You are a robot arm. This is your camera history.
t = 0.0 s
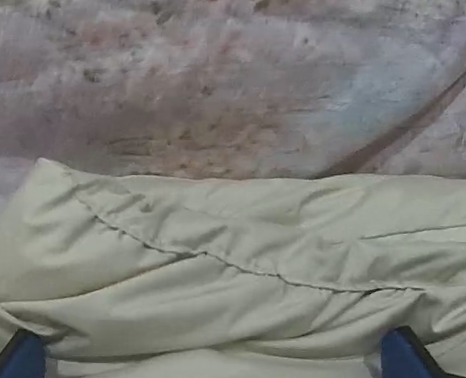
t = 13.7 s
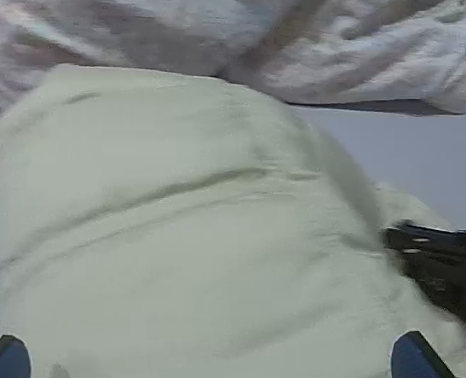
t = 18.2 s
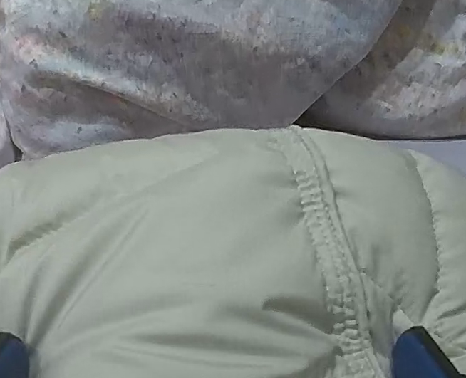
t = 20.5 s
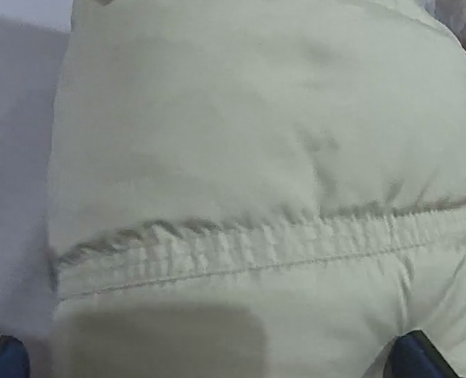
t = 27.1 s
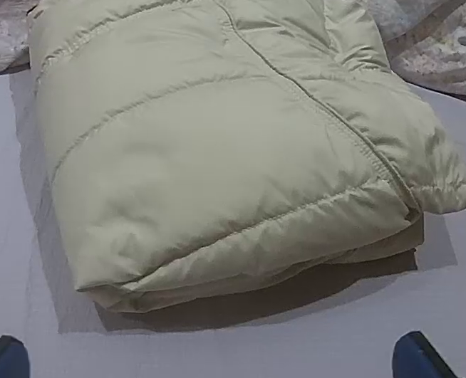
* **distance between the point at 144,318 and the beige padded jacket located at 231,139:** 5.0 inches.
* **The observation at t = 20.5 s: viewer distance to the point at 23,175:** 5.0 inches.
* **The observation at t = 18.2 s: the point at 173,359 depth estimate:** 3.8 inches.
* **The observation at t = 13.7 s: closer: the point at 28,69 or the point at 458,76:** The point at 28,69.
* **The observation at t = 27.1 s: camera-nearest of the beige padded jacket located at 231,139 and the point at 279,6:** The beige padded jacket located at 231,139.
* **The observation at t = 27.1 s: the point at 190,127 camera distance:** 9.5 inches.
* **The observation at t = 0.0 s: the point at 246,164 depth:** 5.7 inches.
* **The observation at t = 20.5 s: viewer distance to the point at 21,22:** 5.7 inches.
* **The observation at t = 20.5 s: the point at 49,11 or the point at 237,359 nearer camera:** The point at 237,359.
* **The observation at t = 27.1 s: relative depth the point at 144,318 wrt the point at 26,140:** -2.9 inches.
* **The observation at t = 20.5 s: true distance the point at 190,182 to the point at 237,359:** 1.5 inches.
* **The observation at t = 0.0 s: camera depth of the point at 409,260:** 4.7 inches.
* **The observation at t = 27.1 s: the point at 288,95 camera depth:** 10.4 inches.
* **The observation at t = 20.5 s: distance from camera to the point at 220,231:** 3.7 inches.
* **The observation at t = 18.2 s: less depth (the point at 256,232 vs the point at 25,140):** The point at 256,232.
